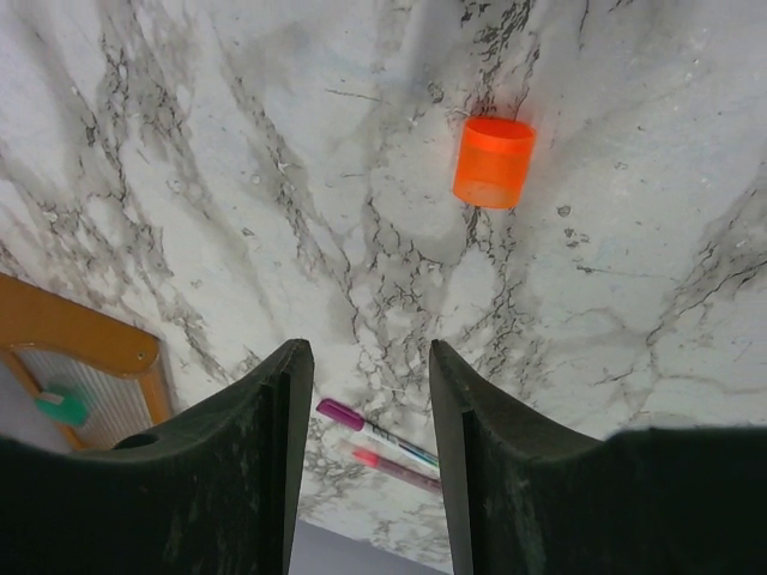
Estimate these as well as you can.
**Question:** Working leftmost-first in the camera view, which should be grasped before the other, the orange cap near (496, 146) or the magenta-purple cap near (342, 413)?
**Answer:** the magenta-purple cap

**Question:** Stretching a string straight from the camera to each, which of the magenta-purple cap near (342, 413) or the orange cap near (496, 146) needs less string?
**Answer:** the orange cap

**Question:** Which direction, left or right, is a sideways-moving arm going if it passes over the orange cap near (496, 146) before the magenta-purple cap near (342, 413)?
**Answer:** left

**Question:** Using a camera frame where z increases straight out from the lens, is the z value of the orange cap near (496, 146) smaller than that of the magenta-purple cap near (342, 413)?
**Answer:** yes

